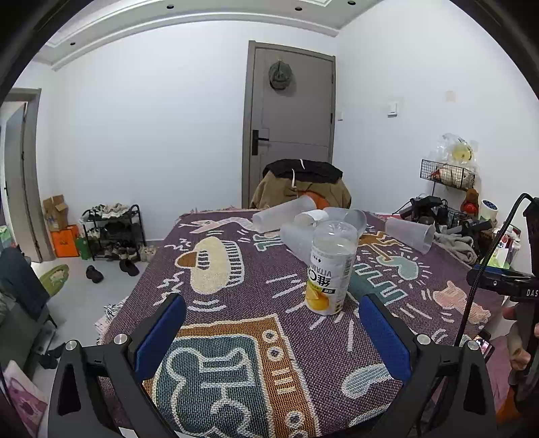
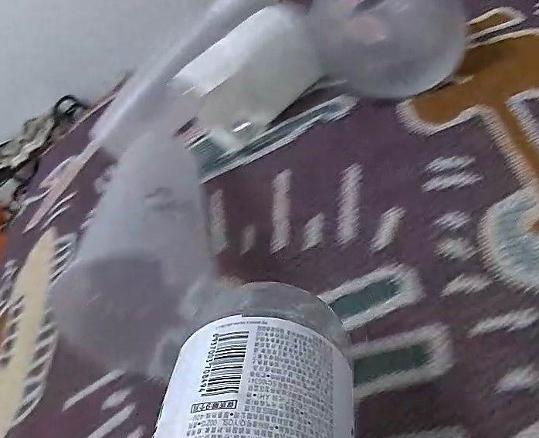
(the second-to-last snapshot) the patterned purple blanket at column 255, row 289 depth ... 33.3 cm.
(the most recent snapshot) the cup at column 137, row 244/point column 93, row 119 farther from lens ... Point column 93, row 119.
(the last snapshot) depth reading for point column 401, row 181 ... 23.6 cm.
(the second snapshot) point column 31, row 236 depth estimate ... 47.8 cm.
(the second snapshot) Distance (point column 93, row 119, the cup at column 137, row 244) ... 43.9 cm.
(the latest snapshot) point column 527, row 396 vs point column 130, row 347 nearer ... Point column 527, row 396.
